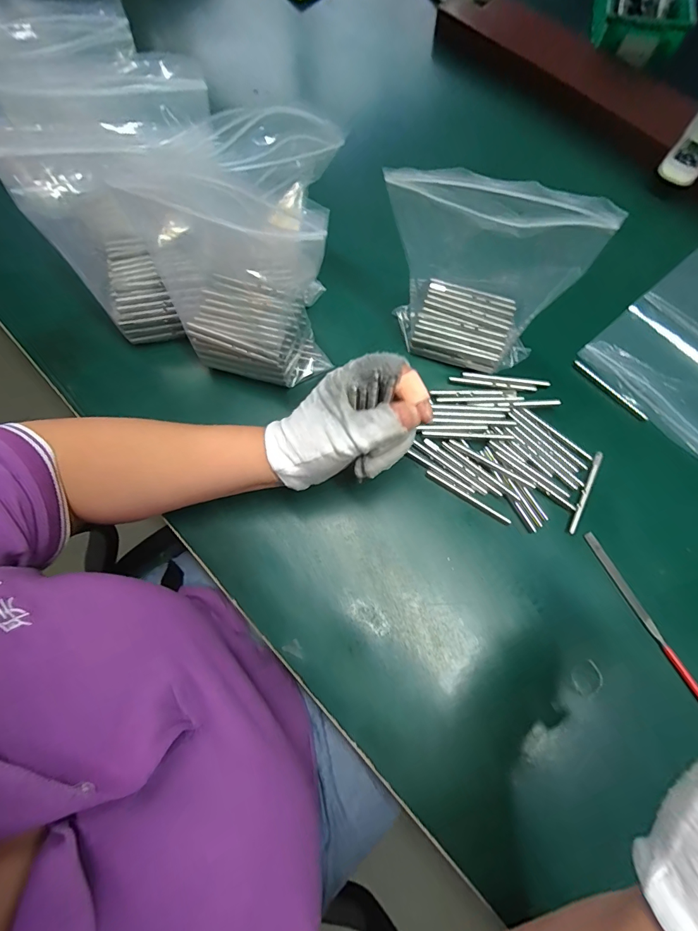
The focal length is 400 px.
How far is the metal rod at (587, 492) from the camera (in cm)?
33.7
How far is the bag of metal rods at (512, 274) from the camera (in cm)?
31.3
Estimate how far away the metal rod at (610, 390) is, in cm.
37.0
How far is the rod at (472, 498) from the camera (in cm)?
34.1
